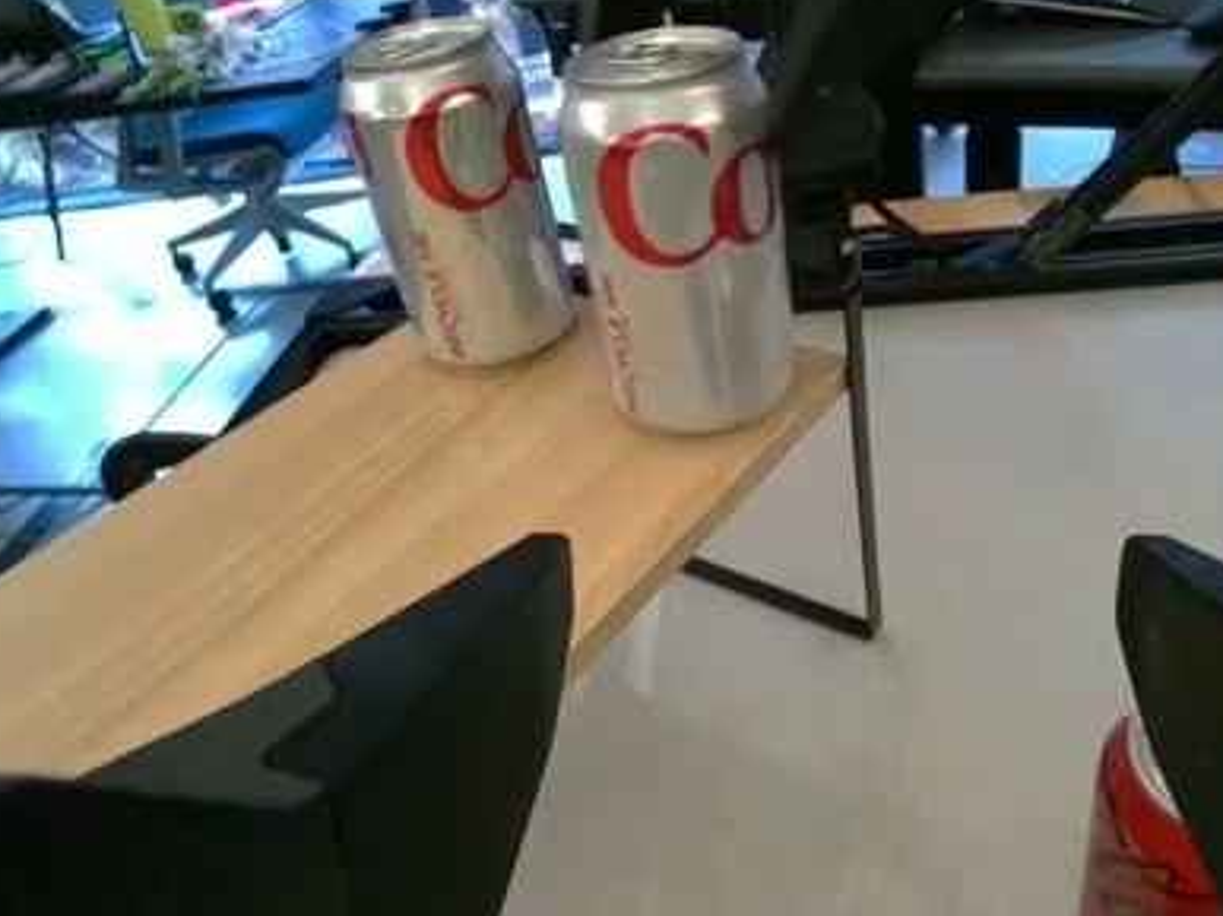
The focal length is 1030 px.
Question: What's the biggest dimension of the silver can seen at (x=663, y=103)?
A. 13 cm
B. 27 cm
C. 123 cm
D. 58 cm
Answer: A.

Question: Along the viewing direction, how far away is the silver can seen at (x=663, y=103)?
A. 15 cm
B. 30 cm
Answer: B.

Question: Find the true width of the silver can seen at (x=663, y=103).
A. 10 cm
B. 6 cm
Answer: B.

